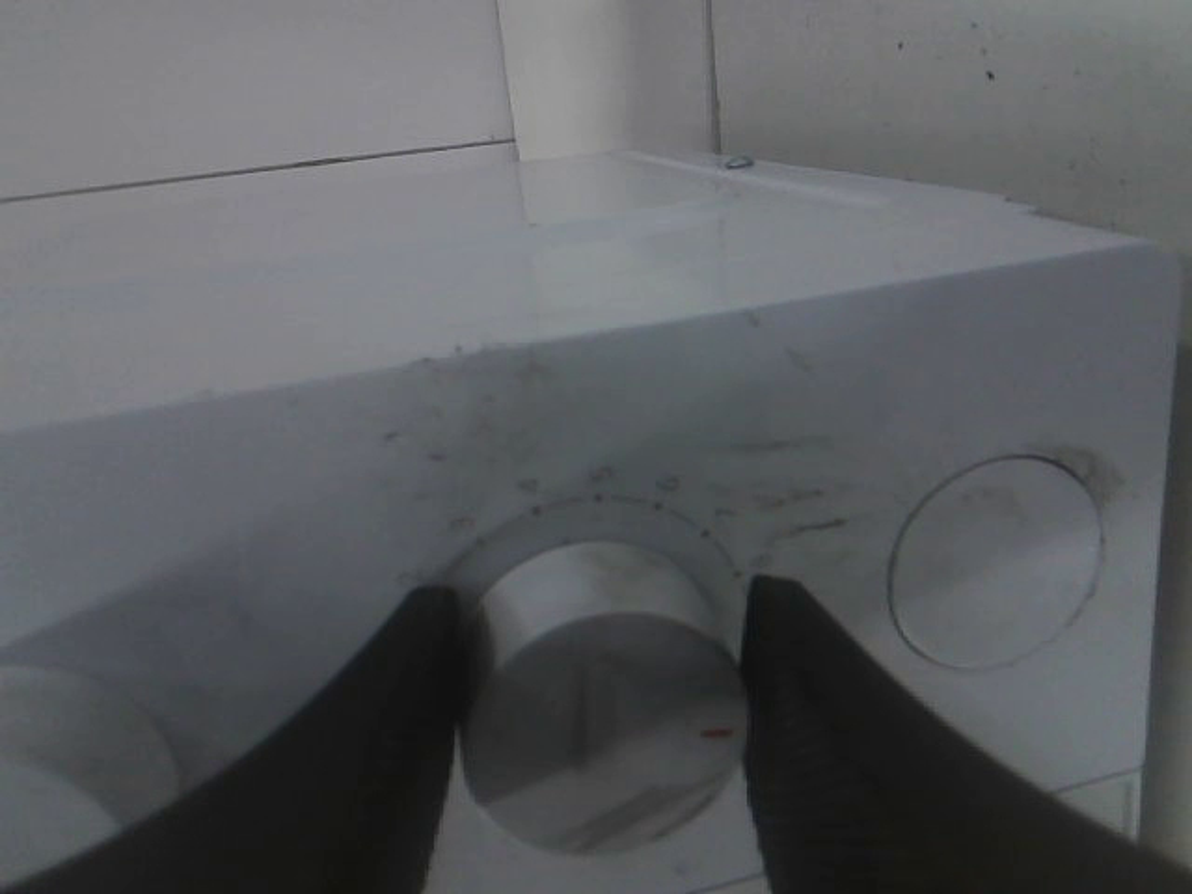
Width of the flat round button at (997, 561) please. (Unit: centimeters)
3.5 cm

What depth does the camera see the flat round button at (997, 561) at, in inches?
5.6 in

